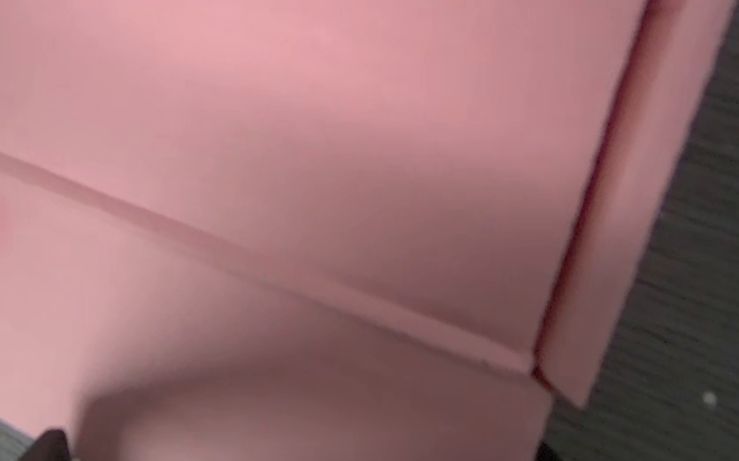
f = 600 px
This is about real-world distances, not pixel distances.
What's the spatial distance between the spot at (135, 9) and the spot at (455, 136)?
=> 47 millimetres
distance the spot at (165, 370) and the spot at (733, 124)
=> 104 millimetres
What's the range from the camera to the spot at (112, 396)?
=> 95 millimetres
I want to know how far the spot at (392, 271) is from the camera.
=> 83 millimetres
